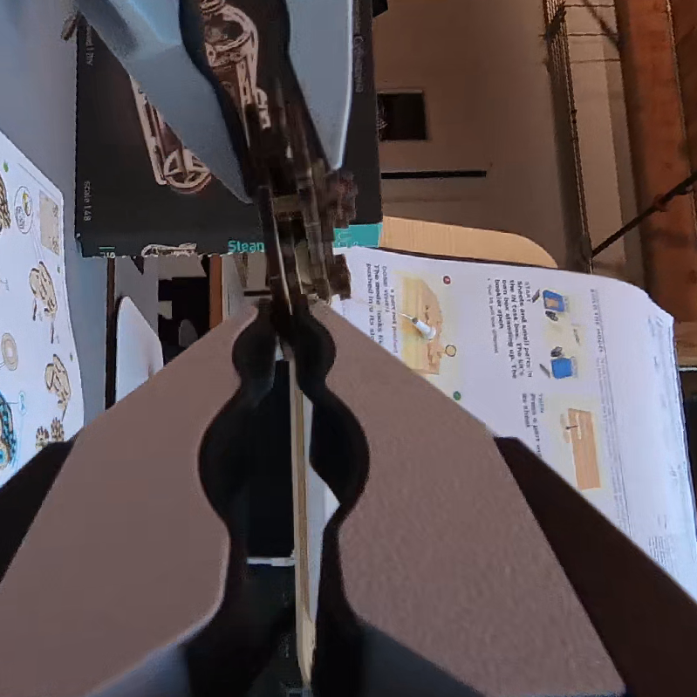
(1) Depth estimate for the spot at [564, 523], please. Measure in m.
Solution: 0.084 meters.
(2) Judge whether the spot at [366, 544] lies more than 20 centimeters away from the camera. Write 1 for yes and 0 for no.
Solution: 0
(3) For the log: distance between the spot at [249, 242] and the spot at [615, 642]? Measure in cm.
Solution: 33.9 centimeters.
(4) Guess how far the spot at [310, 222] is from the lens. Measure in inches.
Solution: 5.9 inches.
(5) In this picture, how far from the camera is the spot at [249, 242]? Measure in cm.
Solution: 38.8 centimeters.
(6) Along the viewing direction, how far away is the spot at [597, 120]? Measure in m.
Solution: 5.191 meters.
